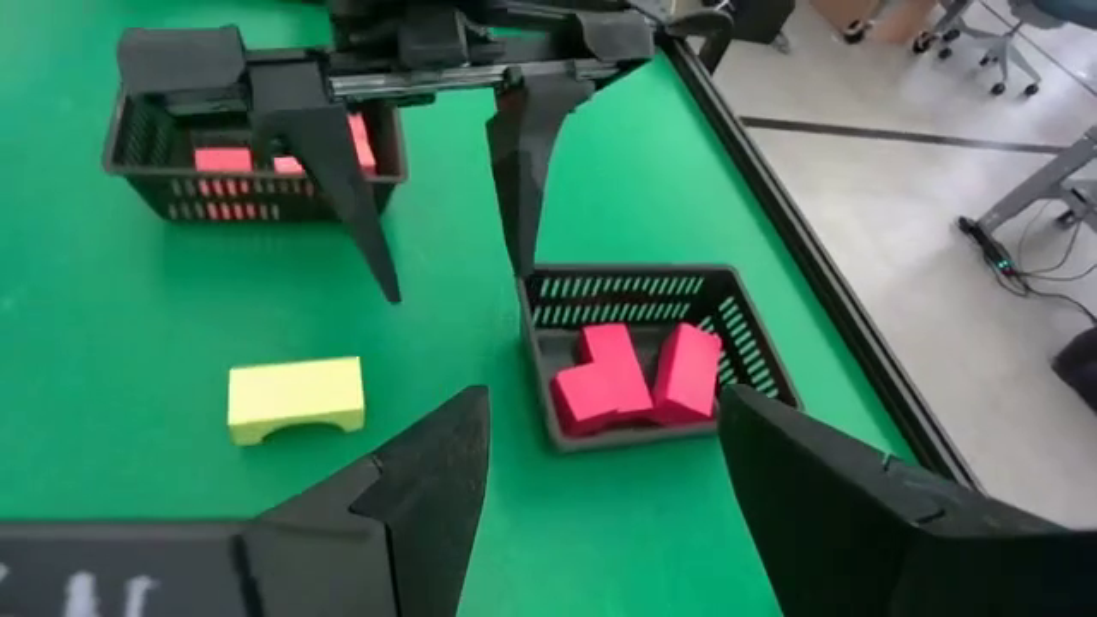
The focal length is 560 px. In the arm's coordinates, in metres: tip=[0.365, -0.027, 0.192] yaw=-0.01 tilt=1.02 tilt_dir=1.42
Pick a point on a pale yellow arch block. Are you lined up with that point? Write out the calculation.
Pale yellow arch block: at (295, 398)
Spot straight below the gripper: (480, 592)
Gap right in the picture ≈ -0.096 m
Gap up in the picture ≈ 0.072 m
Picture right, in the arm's axes = (cos(yaw), sin(yaw)) = (cos(-0.01), sin(-0.01)) = (1.000, -0.010)
Picture up, in the arm's axes = (-sin(yaw), cos(yaw)) = (0.010, 1.000)
Move = gap right × picture right + gap up × picture up = -0.096 × (1.000, -0.010) + 0.072 × (0.010, 1.000) = (-0.095, 0.073) m
New position = tip + move = (0.365, -0.027) + (-0.095, 0.073) = (0.270, 0.046) m
Length of the move = √((-0.095)² + 0.073²) = 0.120 m
Lined up (within 0.02 m)? 0.120 ≥ 0.02, so no
